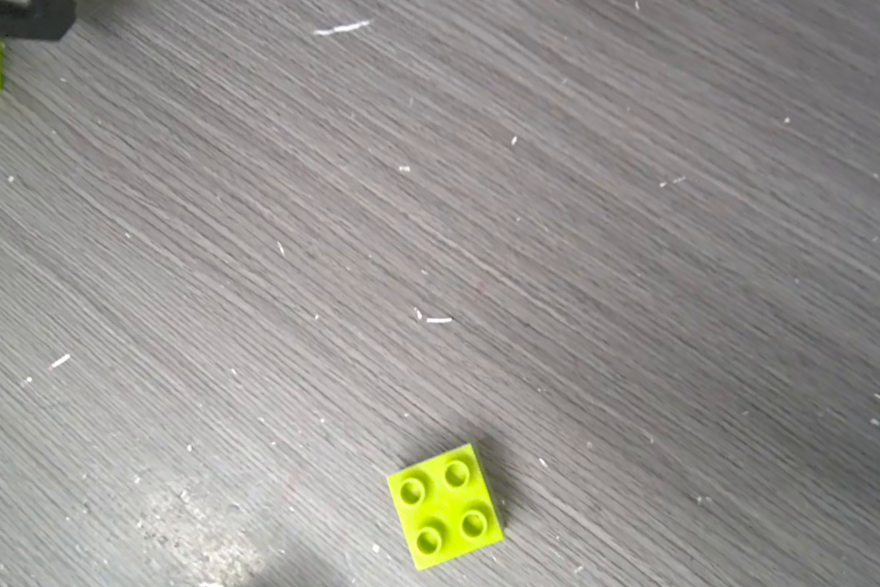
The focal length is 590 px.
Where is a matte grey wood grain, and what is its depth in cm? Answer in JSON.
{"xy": [836, 210], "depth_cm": 19.9}
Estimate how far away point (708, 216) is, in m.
0.207
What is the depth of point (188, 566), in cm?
23.4
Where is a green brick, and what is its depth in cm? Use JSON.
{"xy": [441, 496], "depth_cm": 19.8}
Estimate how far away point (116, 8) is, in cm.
26.0
